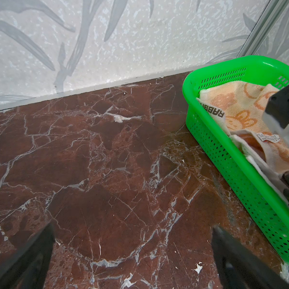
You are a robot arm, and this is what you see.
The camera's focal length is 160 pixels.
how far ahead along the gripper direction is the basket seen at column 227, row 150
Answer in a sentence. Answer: It's 14.4 cm.
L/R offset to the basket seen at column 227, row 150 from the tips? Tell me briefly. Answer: Looks like 14.1 cm to the right.
